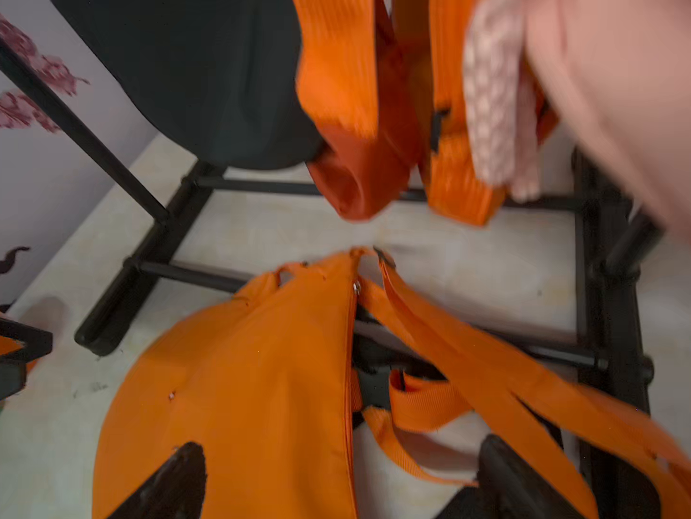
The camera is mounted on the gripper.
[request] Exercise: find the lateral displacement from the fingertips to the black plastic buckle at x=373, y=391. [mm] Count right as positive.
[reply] 27
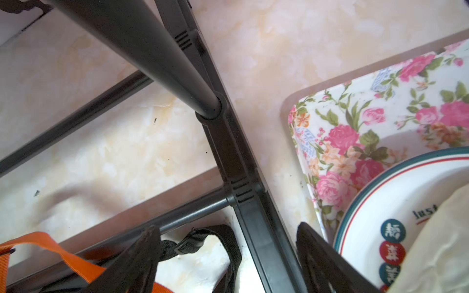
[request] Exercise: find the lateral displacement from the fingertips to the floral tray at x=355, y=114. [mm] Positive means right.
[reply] 128
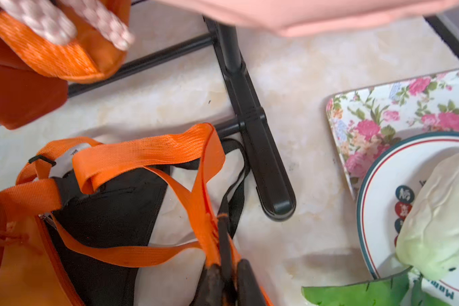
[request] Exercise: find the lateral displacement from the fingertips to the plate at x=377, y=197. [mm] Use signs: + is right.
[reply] 161
